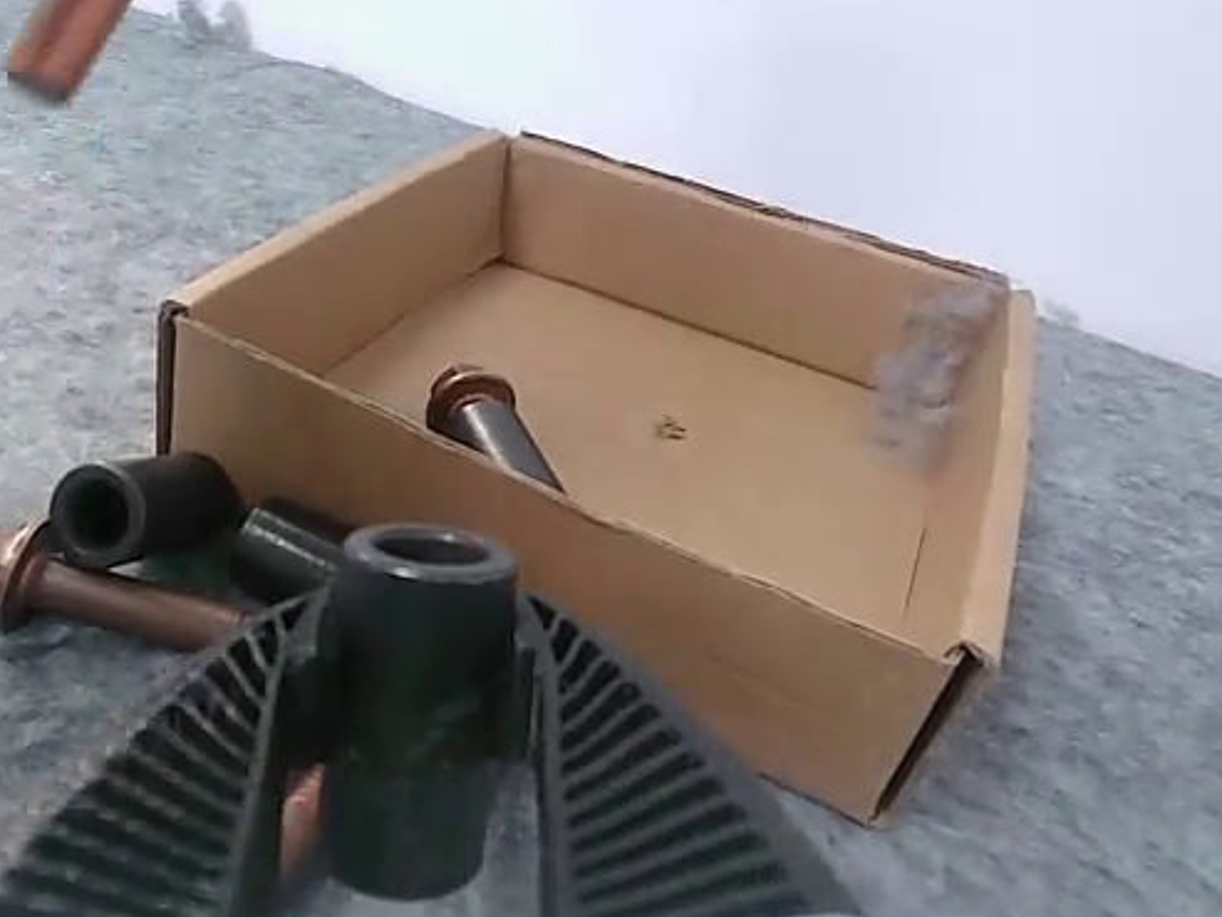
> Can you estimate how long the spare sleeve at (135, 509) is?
1.4in.
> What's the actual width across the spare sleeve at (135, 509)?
0.7in.
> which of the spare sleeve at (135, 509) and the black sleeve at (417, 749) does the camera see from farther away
The spare sleeve.
